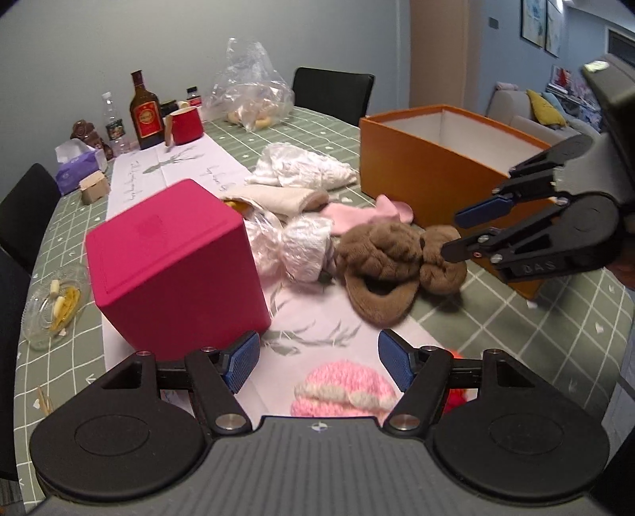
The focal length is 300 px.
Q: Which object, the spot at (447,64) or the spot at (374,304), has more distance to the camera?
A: spot at (447,64)
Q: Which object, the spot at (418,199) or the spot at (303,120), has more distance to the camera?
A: spot at (303,120)
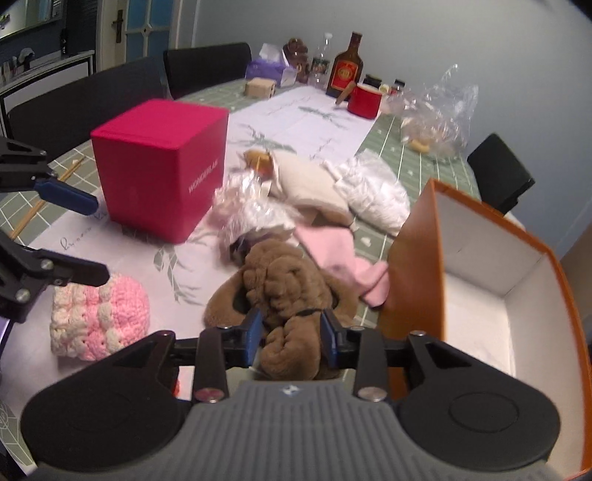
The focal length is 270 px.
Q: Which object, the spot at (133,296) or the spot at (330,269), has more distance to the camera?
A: spot at (330,269)
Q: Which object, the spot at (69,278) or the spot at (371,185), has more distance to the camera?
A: spot at (371,185)
